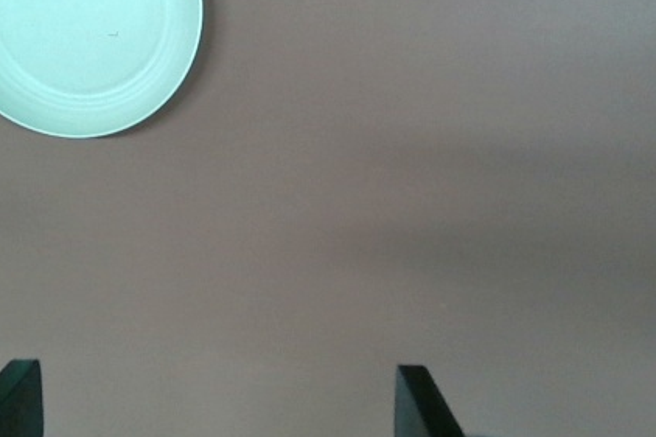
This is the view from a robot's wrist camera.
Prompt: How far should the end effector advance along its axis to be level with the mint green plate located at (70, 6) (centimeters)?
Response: 38.3 centimeters in the pointing direction.

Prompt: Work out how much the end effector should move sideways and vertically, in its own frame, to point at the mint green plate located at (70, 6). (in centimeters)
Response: It's 15.4 centimeters left and 14.8 centimeters up in the gripper's frame.

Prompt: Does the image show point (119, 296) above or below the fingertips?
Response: In the image, point (119, 296) is above the fingertips.

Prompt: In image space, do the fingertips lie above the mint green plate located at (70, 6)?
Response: No.

